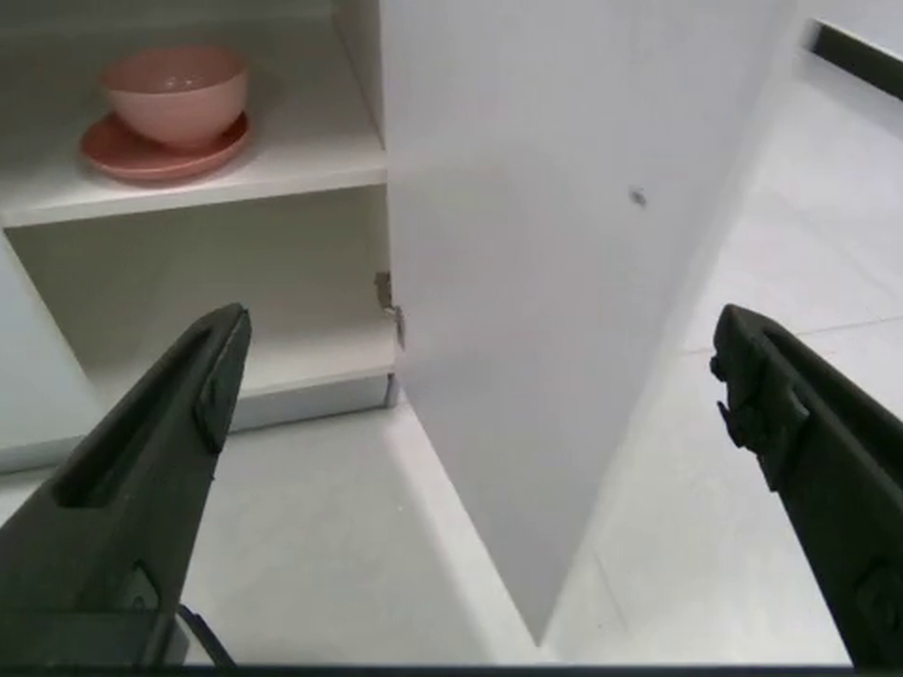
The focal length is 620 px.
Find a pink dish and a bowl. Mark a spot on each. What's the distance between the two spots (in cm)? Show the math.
Pink dish: pixel (128, 157), depth: about 60.8 cm
Bowl: pixel (160, 76), depth: about 65.9 cm
Gap in the image plane: about 10.3 cm
Depth gap = 65.9 - 60.8 = 5.1 cm
Distance = sqrt(gap in the image plane^2 + depth gap^2) = sqrt(10.3^2 + 5.1^2) = 11.5 cm
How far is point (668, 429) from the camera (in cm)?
90.5
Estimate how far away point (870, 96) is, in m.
1.779
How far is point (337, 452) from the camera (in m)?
0.858
